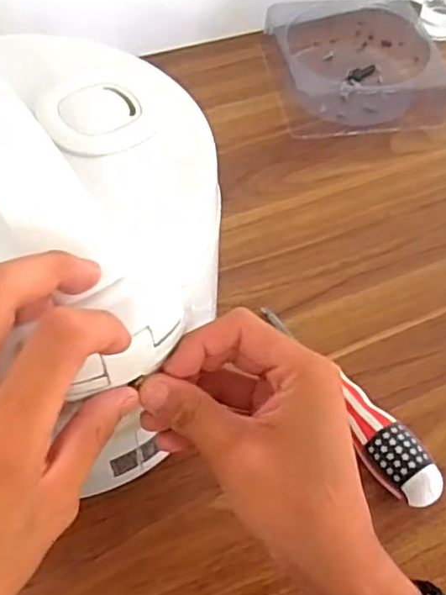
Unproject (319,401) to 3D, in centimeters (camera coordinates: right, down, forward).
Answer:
(4.2, 4.5, 26.8)

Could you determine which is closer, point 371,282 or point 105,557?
point 105,557

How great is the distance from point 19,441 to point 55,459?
41 mm

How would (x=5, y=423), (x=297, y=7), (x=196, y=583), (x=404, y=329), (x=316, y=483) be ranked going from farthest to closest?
1. (x=297, y=7)
2. (x=404, y=329)
3. (x=196, y=583)
4. (x=316, y=483)
5. (x=5, y=423)

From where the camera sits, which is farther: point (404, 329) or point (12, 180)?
point (404, 329)

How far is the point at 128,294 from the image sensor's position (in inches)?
10.18

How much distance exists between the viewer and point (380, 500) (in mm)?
400

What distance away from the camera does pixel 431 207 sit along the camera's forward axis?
58.7 centimetres

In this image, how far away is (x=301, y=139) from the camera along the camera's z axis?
639 mm

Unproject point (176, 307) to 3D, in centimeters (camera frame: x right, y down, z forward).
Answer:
(-2.0, 0.5, 28.1)

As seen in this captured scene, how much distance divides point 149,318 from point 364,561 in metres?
0.14

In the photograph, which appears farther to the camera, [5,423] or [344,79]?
[344,79]

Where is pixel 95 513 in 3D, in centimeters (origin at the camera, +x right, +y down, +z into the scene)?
(-8.2, 13.9, 40.3)

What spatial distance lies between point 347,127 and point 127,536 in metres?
0.46

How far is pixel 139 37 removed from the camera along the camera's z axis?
2.289 ft

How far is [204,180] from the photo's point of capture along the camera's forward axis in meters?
0.31

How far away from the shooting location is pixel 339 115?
662mm

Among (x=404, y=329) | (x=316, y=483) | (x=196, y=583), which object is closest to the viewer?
(x=316, y=483)

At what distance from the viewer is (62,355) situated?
207mm

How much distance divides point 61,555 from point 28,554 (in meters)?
0.19

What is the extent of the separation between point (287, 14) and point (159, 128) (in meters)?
0.46

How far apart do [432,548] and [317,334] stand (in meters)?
0.18

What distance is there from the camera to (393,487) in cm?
39.2
